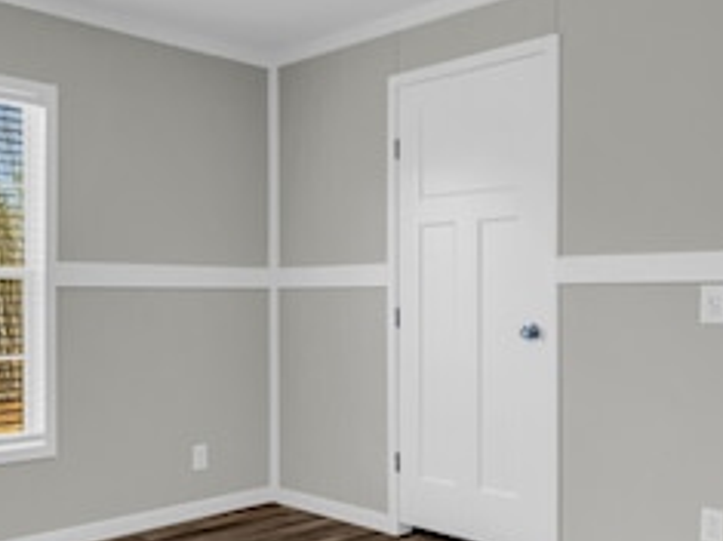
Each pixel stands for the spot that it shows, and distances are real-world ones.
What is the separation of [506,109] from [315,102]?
4.08ft

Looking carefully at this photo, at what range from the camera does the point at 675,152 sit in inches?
129

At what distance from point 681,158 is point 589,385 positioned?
3.13 feet

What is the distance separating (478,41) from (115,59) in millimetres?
1759

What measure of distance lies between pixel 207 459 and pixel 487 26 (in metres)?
2.59

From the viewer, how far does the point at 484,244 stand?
154 inches

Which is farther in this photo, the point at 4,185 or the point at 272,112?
the point at 272,112

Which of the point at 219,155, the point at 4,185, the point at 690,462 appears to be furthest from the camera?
the point at 219,155

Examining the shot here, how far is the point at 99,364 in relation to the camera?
13.2 feet

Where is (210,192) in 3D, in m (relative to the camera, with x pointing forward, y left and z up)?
(4.54, 0.82, 0.42)

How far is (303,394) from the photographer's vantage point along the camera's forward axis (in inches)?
184

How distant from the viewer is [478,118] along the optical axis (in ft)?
12.9

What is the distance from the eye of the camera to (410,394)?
4184mm

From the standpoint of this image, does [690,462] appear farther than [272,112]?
No

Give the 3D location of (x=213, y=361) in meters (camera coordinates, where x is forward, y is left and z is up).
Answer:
(4.51, 0.80, -0.49)

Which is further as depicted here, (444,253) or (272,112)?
(272,112)

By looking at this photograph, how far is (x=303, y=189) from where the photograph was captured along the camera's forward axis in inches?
186

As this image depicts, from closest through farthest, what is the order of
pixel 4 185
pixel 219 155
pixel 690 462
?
pixel 690 462, pixel 4 185, pixel 219 155

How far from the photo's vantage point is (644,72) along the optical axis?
3.35 metres

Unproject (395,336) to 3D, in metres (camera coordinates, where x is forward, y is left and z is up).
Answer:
(4.25, -0.16, -0.34)

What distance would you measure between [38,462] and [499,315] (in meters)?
2.21

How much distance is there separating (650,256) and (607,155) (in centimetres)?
45

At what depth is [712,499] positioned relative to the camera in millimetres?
3108
